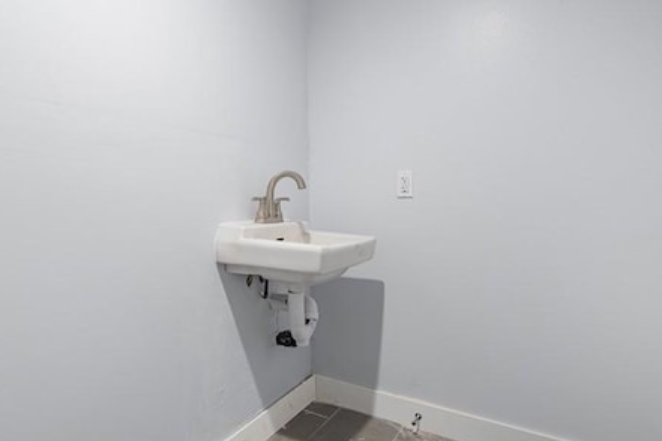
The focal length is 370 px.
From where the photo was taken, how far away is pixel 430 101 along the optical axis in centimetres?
153

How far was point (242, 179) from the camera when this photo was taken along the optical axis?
4.68 ft

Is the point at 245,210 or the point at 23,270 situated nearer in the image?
the point at 23,270

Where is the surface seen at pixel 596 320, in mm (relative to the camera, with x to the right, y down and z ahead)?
(898, 333, 1321)

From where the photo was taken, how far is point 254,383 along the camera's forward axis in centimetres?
150

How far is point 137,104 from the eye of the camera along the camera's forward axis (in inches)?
40.8

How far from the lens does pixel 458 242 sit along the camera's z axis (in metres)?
1.52

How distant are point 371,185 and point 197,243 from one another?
800mm

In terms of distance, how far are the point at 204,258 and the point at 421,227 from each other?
88 centimetres

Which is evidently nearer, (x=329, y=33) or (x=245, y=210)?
(x=245, y=210)

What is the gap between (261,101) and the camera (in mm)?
1510

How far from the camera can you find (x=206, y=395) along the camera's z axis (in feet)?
4.23

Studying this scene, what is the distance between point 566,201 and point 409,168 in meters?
0.58

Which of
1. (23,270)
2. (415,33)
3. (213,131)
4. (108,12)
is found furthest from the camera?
(415,33)

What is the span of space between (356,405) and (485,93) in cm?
146

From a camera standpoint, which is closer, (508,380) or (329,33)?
(508,380)

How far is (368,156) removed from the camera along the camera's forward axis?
167cm

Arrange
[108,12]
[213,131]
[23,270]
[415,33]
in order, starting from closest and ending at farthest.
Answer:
[23,270], [108,12], [213,131], [415,33]

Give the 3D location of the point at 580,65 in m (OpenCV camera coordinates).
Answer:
(0.86, -0.54, 1.29)

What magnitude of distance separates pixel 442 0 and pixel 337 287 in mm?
1331

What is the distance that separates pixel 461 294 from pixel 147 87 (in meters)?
1.35

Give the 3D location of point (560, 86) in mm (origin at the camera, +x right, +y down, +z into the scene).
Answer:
(806, -479, 1316)

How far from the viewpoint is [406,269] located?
1.63 meters
